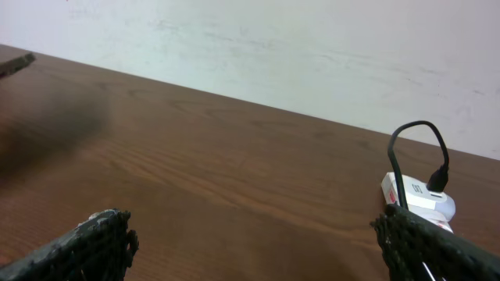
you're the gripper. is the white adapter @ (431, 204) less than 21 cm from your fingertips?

No

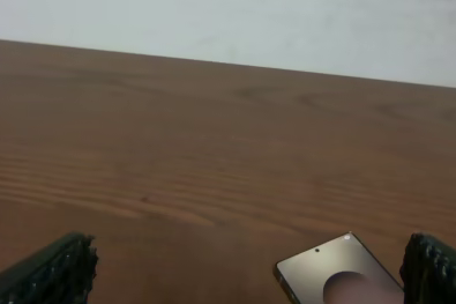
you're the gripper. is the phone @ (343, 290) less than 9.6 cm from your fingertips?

No

